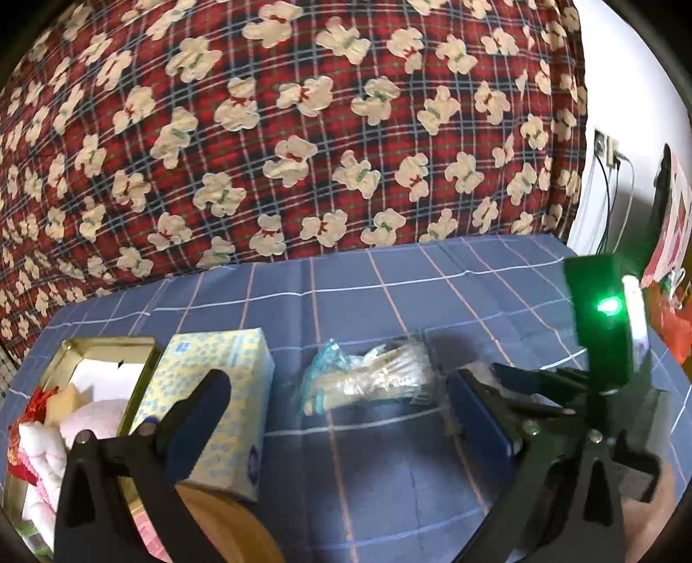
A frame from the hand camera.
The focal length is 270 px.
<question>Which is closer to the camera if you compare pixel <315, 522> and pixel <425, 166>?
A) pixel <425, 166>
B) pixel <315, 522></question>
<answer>B</answer>
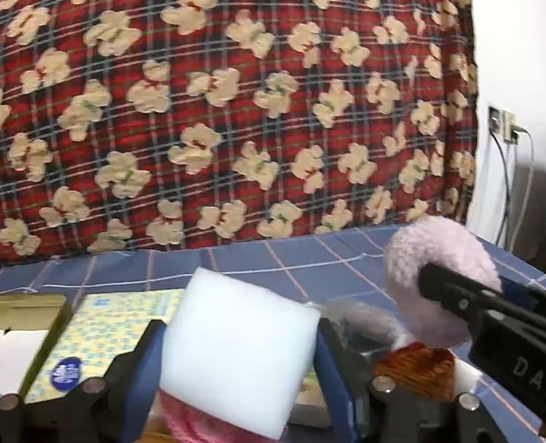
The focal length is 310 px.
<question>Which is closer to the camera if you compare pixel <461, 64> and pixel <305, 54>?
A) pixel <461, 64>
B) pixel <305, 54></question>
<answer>B</answer>
